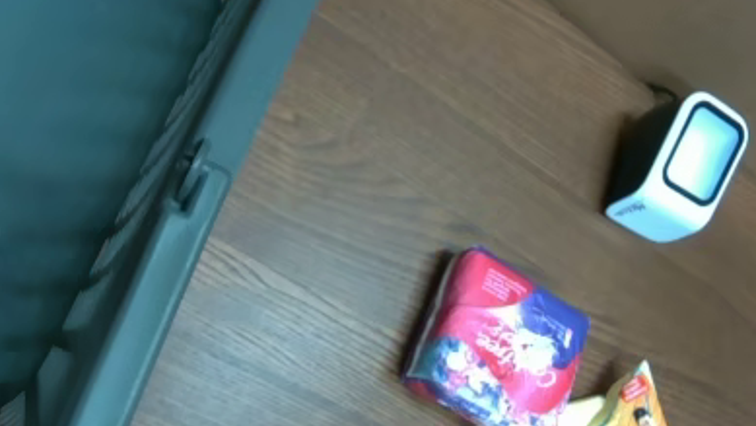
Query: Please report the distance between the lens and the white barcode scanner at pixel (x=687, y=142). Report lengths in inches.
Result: 22.7 in.
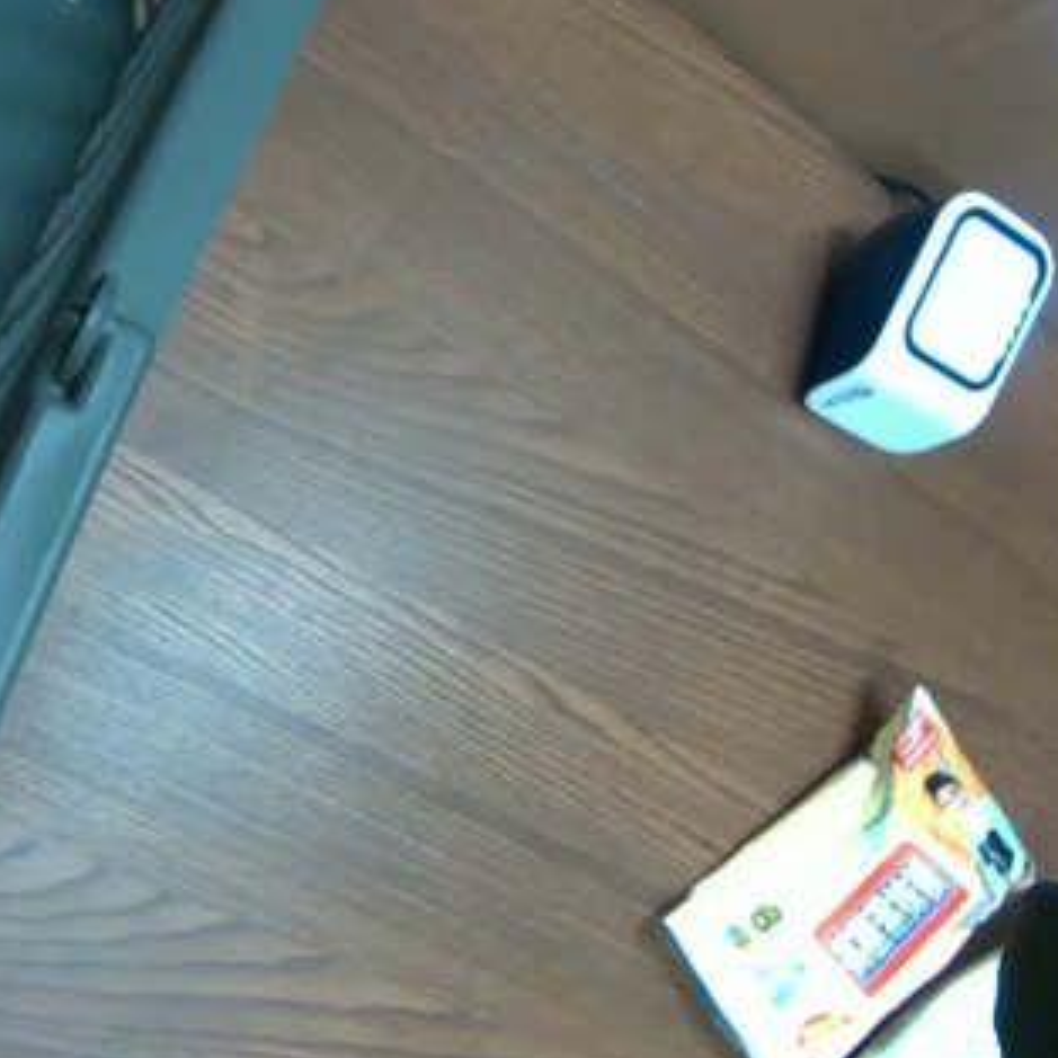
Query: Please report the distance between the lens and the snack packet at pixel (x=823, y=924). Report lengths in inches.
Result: 22.2 in.
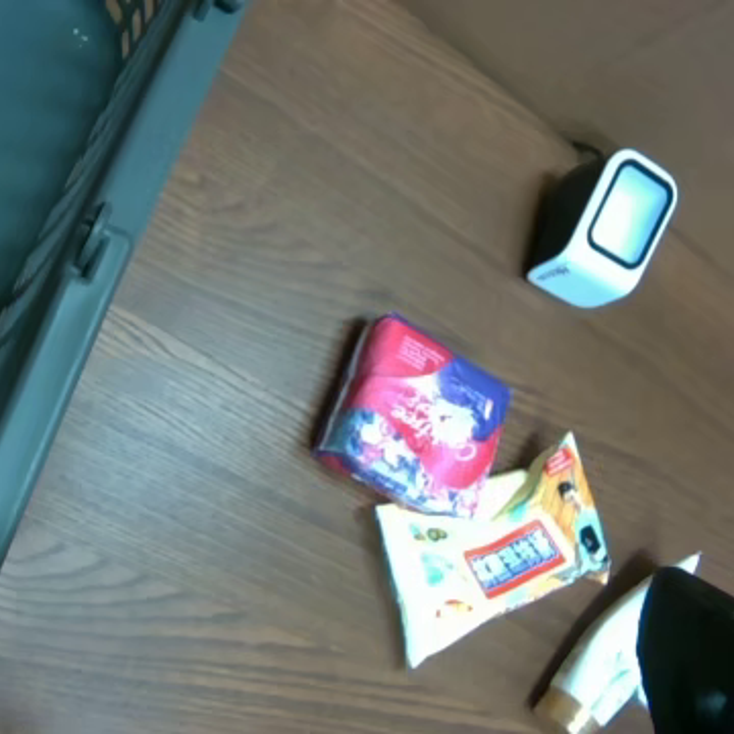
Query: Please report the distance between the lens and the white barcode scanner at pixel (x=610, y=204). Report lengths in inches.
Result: 22.6 in.
